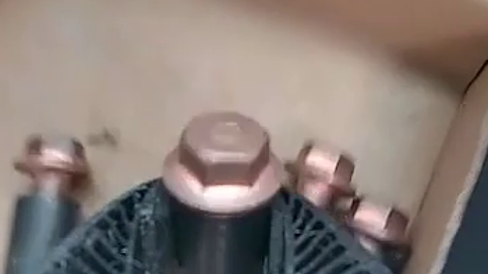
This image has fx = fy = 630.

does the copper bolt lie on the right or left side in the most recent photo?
left
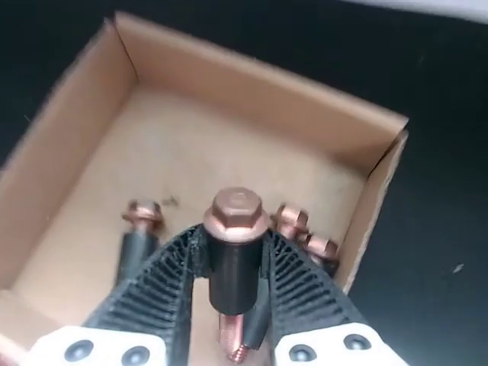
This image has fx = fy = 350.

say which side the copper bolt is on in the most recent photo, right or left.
left
